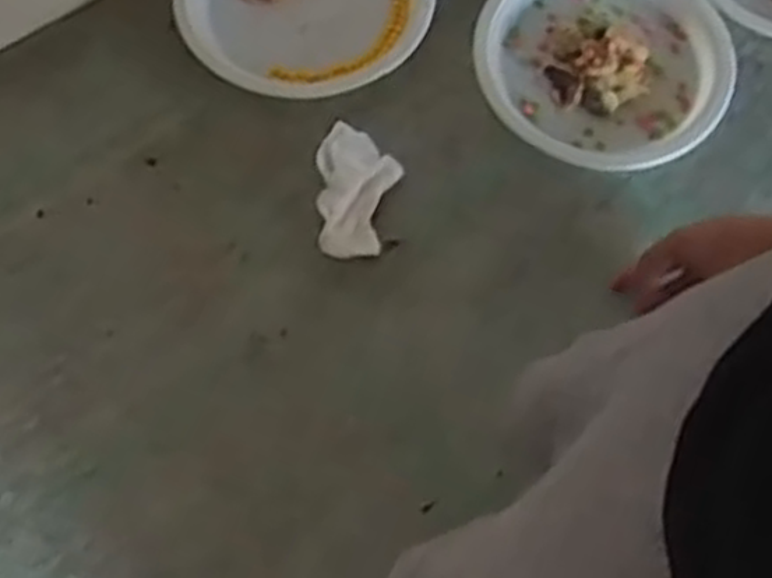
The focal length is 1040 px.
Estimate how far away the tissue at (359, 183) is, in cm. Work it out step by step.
Opposite edges: (343, 122), (343, 260)
Physical size ≈ 10.2 cm
Apparent size = 260 − 122 = 138 px
Depth = focal length × physical size / apparent size = 1040 × 10.2 / 138 = 76.9 cm
